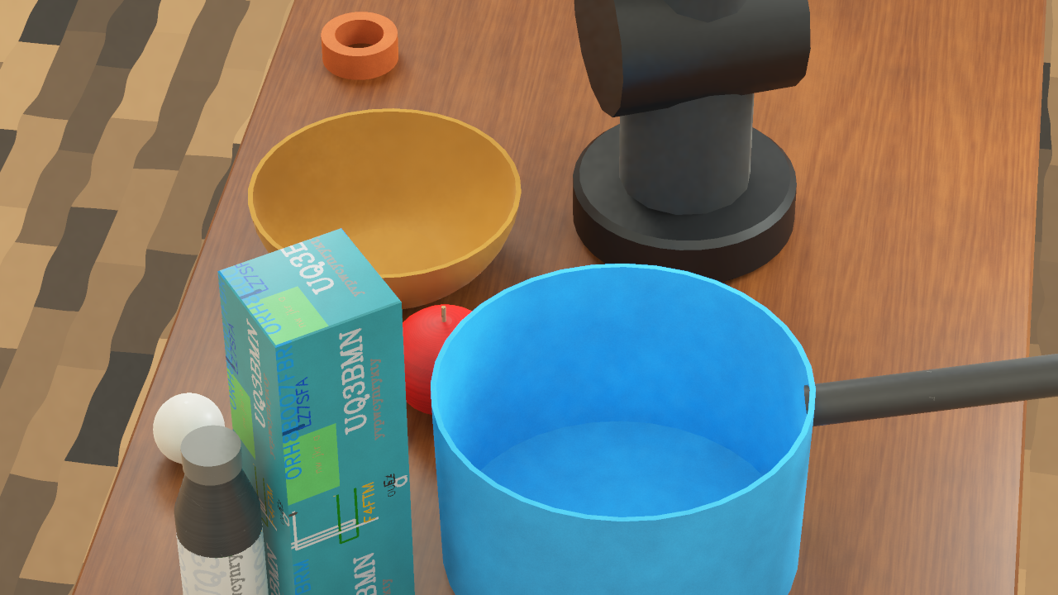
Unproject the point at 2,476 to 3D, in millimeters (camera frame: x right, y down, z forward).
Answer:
(-511, 174, 2978)

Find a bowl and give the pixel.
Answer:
(392, 196)

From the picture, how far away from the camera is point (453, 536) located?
1.605m

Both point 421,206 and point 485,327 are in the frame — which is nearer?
point 485,327

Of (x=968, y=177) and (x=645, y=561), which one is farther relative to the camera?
(x=968, y=177)

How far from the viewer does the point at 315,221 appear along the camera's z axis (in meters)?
1.861

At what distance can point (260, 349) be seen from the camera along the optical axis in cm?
148.3

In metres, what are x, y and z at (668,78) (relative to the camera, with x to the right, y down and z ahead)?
(0.079, -0.125, 1.741)

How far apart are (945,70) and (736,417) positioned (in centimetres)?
39.8

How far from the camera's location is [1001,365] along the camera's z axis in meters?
1.576

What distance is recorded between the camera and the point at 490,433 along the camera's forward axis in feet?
5.574

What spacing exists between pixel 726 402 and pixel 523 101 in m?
0.351

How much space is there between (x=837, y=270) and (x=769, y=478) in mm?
327

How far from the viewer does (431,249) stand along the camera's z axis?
6.082ft

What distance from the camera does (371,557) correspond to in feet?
5.195

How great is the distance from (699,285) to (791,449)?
0.141 meters

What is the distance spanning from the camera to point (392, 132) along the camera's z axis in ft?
6.156

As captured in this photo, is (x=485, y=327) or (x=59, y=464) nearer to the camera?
(x=485, y=327)
